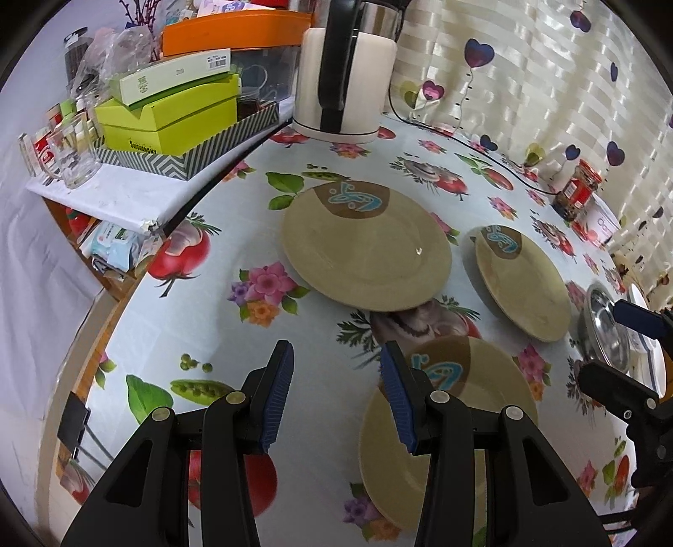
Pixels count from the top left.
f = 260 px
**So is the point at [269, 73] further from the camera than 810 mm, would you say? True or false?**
False.

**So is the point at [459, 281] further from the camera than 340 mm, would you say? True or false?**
False.

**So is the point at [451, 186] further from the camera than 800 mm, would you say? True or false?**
False.

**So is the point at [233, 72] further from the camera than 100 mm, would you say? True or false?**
True.

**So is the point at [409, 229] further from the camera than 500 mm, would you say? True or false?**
False.

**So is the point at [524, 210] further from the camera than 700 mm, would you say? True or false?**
False.

